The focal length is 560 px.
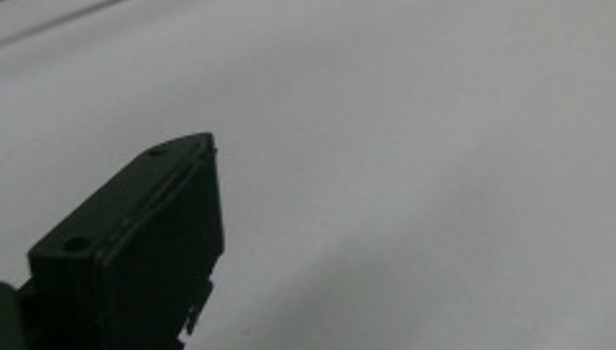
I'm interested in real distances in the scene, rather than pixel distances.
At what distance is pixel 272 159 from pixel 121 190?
8.6 cm

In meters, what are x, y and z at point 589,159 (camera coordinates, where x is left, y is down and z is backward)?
(-0.085, -0.004, -0.159)

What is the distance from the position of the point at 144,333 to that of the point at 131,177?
0.069 ft

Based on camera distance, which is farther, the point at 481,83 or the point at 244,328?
the point at 481,83

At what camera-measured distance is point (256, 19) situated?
0.631 feet

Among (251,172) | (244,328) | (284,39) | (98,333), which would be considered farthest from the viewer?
(284,39)

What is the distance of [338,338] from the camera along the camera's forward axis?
136 mm

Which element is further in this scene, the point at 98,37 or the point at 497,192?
the point at 98,37

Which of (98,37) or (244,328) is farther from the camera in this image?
(98,37)

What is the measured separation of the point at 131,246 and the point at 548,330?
4.23 inches

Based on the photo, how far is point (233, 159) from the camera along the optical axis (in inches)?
6.40

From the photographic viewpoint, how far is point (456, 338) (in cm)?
13.5

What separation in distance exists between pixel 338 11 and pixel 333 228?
0.084 metres

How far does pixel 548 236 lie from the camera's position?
0.147m

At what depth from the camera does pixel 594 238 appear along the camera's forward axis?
0.146 metres

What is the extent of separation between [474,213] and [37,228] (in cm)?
11.5

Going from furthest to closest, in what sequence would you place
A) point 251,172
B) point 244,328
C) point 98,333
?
point 251,172, point 244,328, point 98,333

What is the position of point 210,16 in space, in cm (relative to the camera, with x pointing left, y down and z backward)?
(3.3, -5.5, -19.3)

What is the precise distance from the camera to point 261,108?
0.172 metres

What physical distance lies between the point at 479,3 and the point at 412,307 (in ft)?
0.386

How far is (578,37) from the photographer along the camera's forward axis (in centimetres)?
18.6

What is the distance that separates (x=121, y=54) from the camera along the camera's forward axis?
0.184 metres

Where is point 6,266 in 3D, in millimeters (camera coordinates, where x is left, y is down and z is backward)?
(73, 22, -149)
